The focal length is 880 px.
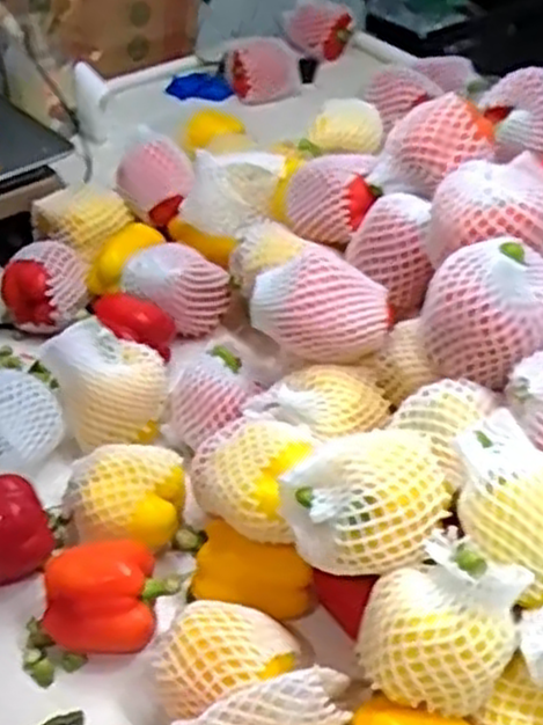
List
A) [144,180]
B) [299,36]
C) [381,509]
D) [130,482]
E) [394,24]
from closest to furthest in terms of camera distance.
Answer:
1. [381,509]
2. [130,482]
3. [144,180]
4. [299,36]
5. [394,24]

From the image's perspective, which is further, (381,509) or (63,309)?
(63,309)

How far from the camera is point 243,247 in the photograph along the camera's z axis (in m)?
0.992

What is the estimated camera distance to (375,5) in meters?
2.076

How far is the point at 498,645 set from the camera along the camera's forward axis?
566 millimetres

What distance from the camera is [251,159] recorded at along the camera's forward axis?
1033mm

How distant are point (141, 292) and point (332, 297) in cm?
28.1

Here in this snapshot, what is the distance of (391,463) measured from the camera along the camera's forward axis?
0.604 m

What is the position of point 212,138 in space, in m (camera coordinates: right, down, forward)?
(-0.084, -0.316, 1.271)

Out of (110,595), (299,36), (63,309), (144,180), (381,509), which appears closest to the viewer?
(381,509)

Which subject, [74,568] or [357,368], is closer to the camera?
[74,568]

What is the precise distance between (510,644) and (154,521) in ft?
1.005

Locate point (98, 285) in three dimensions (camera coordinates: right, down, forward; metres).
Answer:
(-0.201, -0.089, 1.023)

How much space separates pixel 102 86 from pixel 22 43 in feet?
0.458

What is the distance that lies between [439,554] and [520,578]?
0.056 metres

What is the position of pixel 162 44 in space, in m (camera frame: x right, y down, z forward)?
(-0.200, -0.578, 1.650)

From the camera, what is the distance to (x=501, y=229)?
73.1 centimetres

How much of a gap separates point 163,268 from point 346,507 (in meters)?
0.440

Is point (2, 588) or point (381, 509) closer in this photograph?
point (381, 509)

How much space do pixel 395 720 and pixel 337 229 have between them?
19.92 inches

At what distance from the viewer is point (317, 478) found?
1.996ft

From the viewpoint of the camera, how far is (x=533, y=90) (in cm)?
93.5

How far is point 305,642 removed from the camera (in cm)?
71.6
